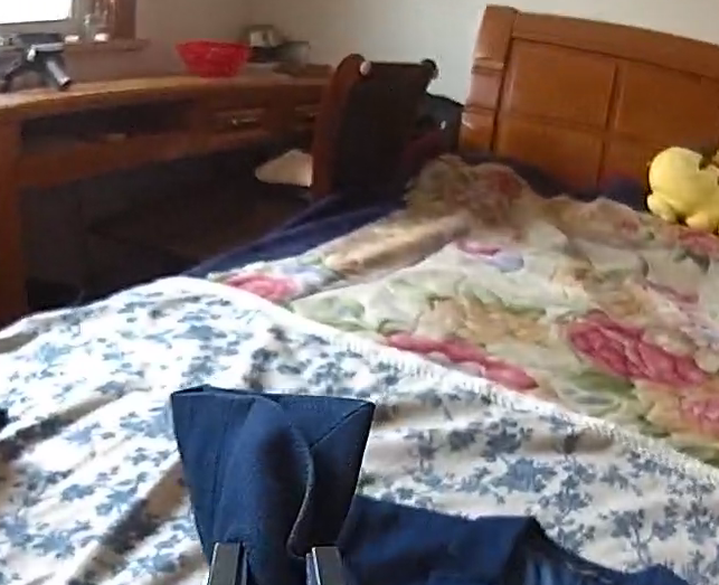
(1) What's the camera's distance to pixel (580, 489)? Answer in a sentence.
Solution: The distance between the lens and pixel (580, 489) is 0.63 metres.
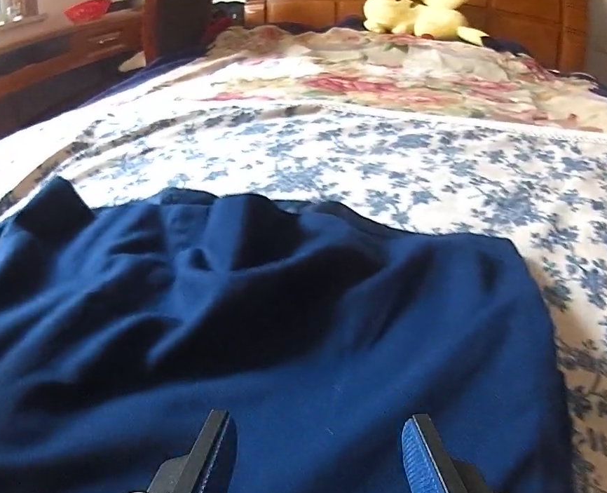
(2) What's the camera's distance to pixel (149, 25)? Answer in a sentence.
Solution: The distance between the lens and pixel (149, 25) is 1.22 metres.
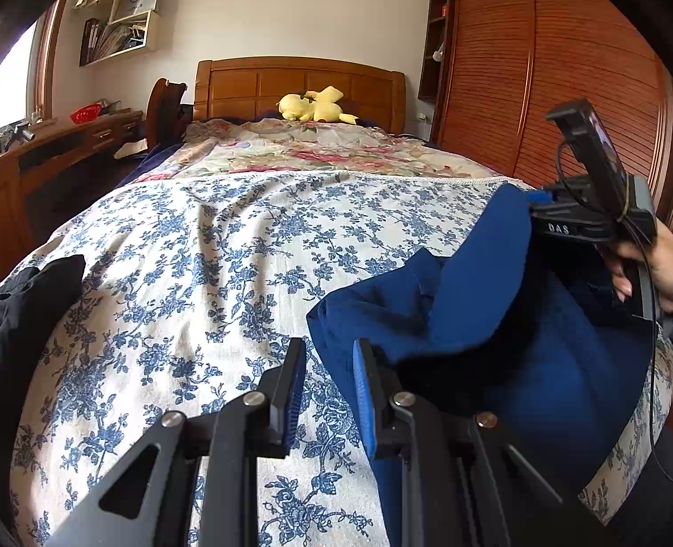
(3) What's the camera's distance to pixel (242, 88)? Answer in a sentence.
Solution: The distance between the lens and pixel (242, 88) is 1.39 metres.
